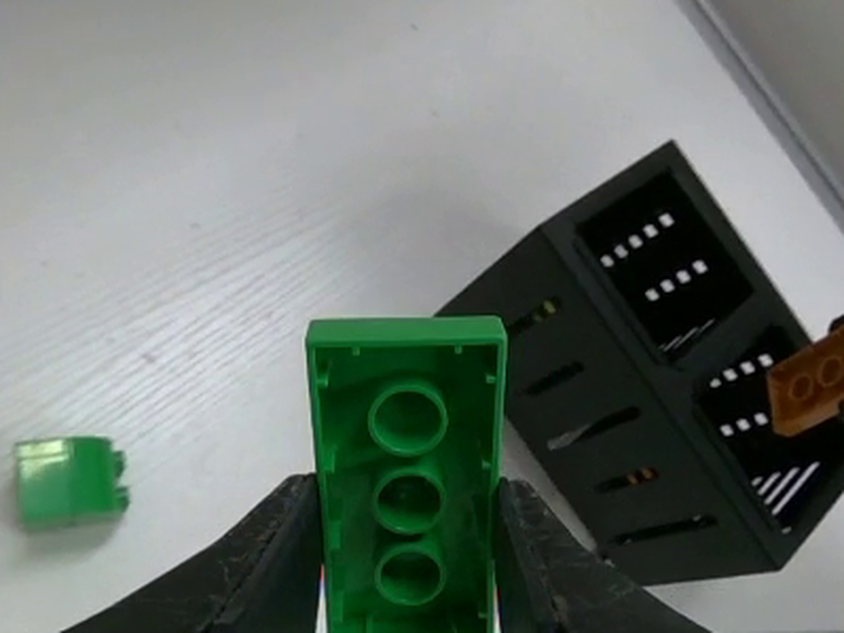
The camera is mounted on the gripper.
A card covers exactly one half of the image, left or right. Which half must it be if the black container located at (713, 479) is hidden?
Answer:
Right.
Suppose the robot's fingers can barely span the green lego located at (407, 392). Would they span the black container located at (713, 479)?
Answer:
No.
If someone blew on the black container located at (713, 479) from the side facing away from the middle of the photo, which way would it drift in the image, right or left?
Answer:
Left.
